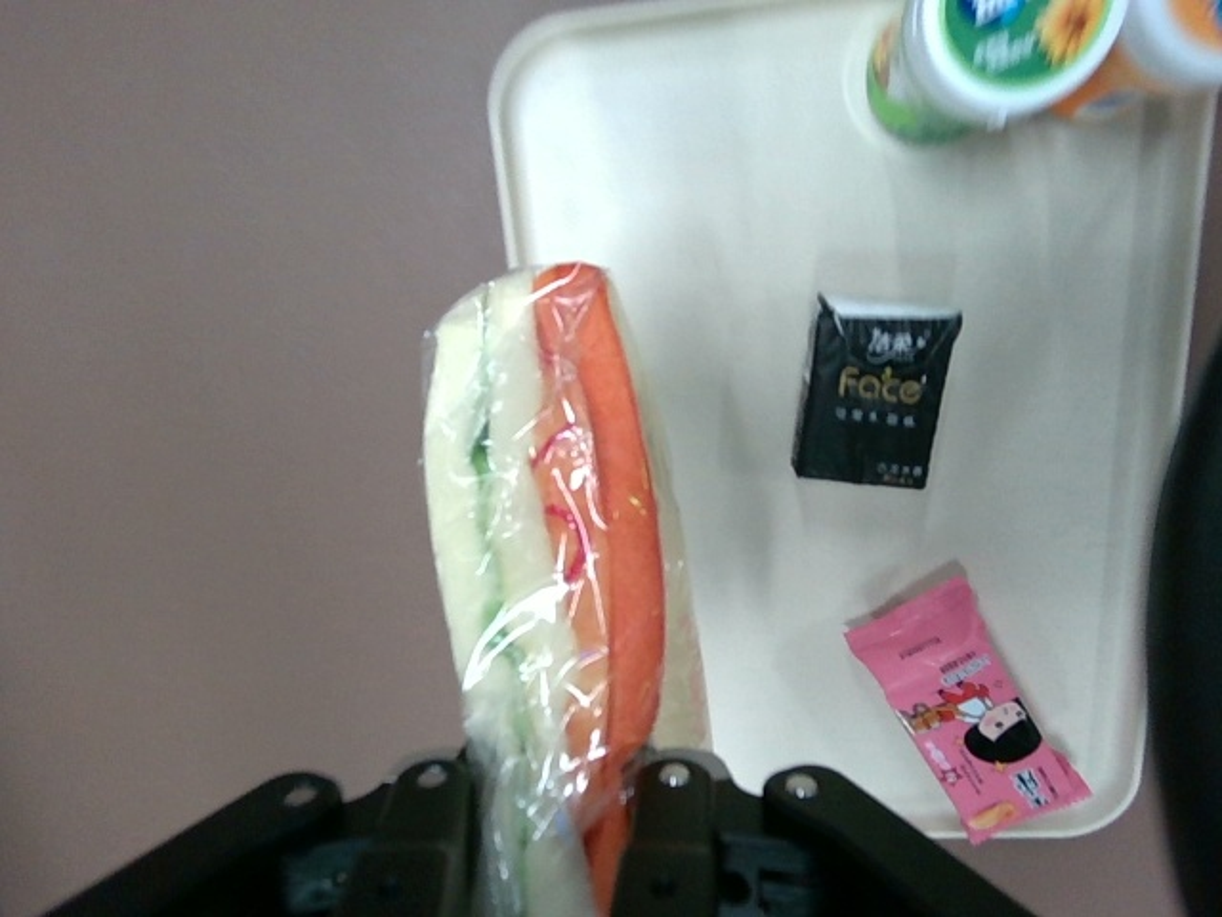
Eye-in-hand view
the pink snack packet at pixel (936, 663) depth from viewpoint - 31cm
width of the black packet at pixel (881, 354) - 5cm
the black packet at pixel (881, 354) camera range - 28cm
